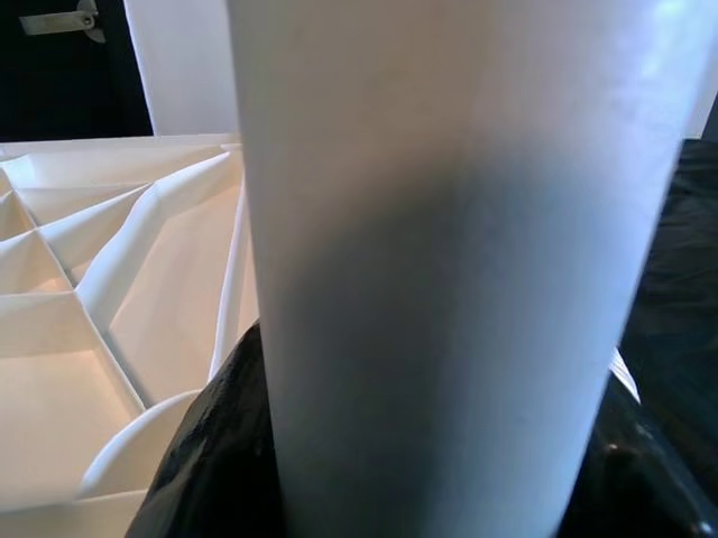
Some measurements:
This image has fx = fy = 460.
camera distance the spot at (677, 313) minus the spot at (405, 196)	161 mm.
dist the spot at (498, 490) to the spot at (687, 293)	223 mm.
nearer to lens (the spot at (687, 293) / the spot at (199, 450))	The spot at (199, 450).
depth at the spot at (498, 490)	53 mm.
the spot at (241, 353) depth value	71 mm.
